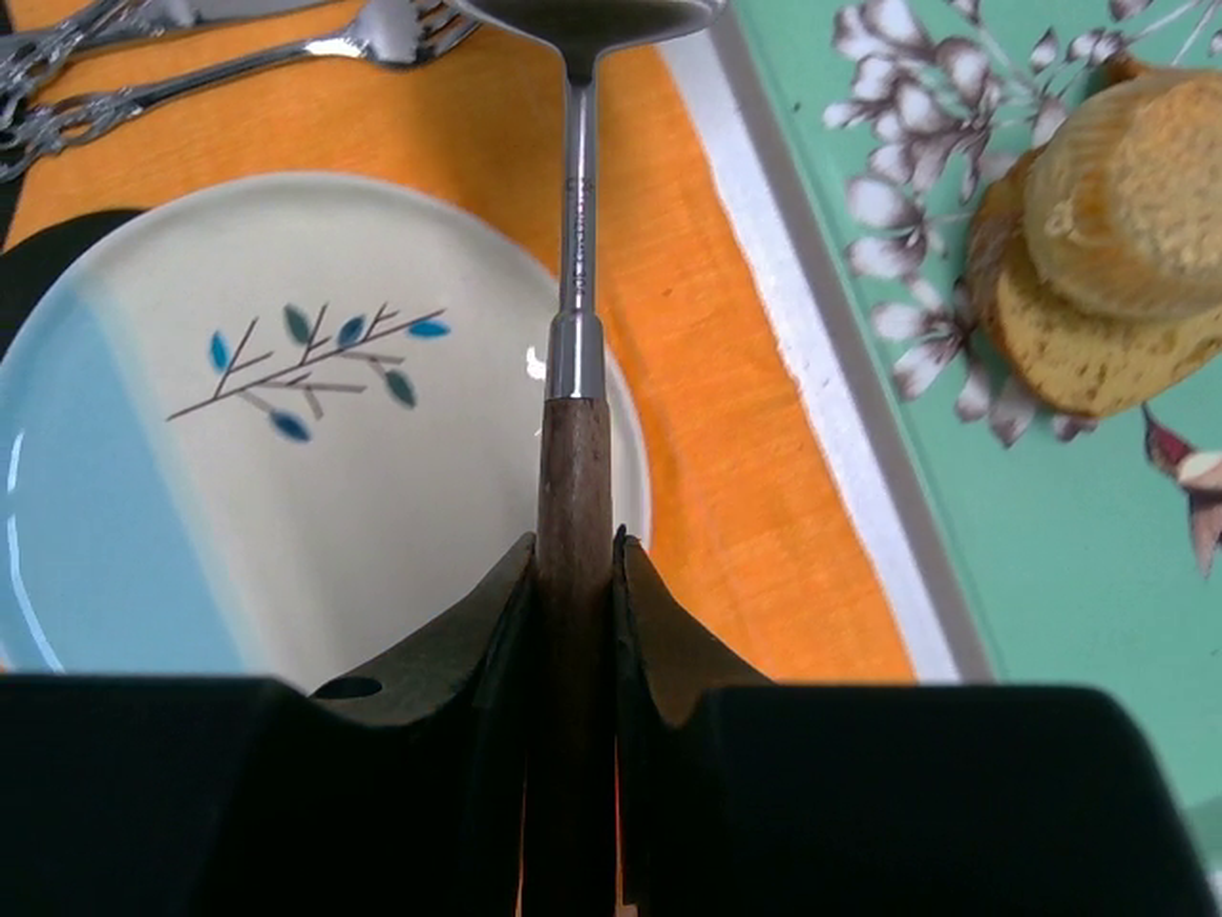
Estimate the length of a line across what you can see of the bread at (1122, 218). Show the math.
Real span ≈ 6.2 cm
Edges: (1122, 83), (1122, 318)
Span in pixels = 318 − 83 = 235 px
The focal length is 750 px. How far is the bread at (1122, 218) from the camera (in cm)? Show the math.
Depth = focal length × real span ÷ span in pixels = 750 × 6.2 ÷ 235 = 19.8 cm
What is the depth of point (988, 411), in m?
0.25
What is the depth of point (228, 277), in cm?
23.5
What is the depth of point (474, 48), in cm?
24.2
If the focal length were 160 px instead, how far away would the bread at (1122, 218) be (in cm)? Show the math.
Depth = focal length × real span ÷ span in pixels = 160 × 6.2 ÷ 235 = 4.2 cm
